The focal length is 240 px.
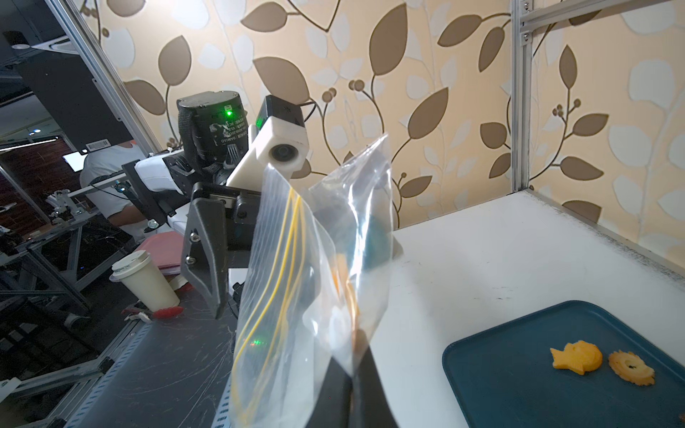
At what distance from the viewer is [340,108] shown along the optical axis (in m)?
0.663

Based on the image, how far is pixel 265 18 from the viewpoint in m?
0.569

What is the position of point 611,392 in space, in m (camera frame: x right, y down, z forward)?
(0.333, 0.216, 0.303)

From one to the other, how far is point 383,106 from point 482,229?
0.412m

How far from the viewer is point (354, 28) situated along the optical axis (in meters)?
0.592

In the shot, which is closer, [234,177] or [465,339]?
[234,177]

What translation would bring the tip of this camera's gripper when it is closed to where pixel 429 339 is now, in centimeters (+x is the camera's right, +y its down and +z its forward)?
(15.0, 17.0, 34.4)

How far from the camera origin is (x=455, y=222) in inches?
27.62

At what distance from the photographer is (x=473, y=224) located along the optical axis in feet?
2.201

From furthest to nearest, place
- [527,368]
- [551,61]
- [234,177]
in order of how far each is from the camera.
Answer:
[551,61] → [527,368] → [234,177]

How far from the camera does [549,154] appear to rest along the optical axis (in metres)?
0.640

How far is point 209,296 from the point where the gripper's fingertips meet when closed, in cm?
13.3

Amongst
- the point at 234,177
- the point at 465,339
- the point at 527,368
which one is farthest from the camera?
the point at 465,339

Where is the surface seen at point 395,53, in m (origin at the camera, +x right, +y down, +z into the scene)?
(0.125, -0.378, 0.621)

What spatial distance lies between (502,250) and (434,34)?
0.528 m

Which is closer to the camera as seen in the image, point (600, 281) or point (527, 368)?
point (527, 368)

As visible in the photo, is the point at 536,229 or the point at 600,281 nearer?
the point at 600,281

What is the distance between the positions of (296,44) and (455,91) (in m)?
0.440

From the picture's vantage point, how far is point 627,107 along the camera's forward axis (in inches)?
17.35

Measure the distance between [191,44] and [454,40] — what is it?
658 millimetres

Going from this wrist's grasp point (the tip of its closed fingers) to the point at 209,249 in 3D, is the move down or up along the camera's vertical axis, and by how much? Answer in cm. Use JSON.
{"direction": "up", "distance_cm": 2.3}

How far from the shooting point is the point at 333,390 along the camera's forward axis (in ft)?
0.218

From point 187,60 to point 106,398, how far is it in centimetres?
75.9

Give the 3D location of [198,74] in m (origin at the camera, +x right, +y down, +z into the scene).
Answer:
(-0.376, -0.320, 0.605)

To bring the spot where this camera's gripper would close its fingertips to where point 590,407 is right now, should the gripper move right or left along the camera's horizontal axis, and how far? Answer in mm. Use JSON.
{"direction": "right", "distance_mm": 300}

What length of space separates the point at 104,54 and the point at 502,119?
41.67 inches

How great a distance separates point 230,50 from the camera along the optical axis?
23.23 inches
